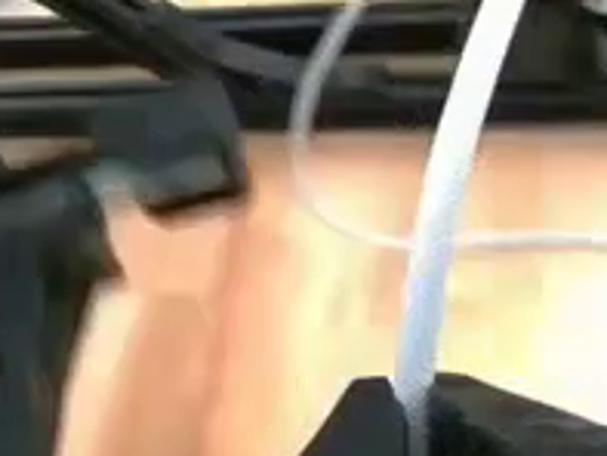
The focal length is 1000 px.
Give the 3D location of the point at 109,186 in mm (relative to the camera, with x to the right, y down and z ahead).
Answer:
(-48, -10, 248)

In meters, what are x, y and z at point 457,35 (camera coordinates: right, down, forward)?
(0.071, -0.089, 0.466)

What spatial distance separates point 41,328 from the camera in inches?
9.40

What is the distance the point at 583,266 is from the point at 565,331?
0.032 meters

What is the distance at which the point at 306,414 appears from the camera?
0.360 metres

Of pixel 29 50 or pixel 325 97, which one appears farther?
pixel 29 50

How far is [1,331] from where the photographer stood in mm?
234

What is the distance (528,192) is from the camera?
415mm

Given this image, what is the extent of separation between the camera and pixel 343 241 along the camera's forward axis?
0.415 m

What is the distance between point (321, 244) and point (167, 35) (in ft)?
0.380

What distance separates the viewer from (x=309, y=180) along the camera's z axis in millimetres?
442

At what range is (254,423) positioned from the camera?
362 mm

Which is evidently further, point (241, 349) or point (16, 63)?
point (16, 63)

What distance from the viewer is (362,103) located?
44.6 cm

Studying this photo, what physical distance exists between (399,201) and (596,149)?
87mm

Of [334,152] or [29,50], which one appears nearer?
[334,152]

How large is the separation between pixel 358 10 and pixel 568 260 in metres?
0.174
